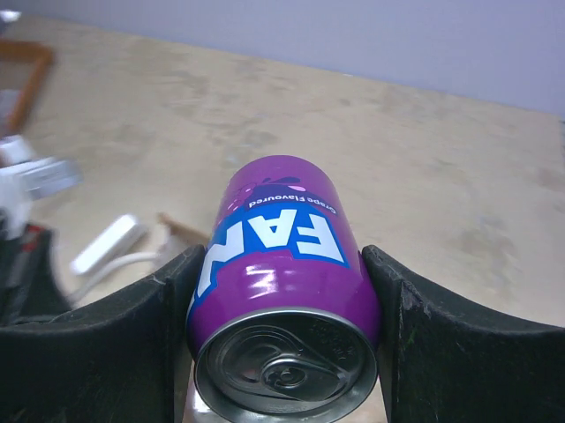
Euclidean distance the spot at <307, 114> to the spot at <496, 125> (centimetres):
35.0
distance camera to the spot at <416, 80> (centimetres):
65.3
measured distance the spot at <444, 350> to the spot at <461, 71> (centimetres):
67.2
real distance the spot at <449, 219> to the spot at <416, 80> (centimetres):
28.2
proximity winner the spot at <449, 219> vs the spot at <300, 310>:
spot at <300, 310>
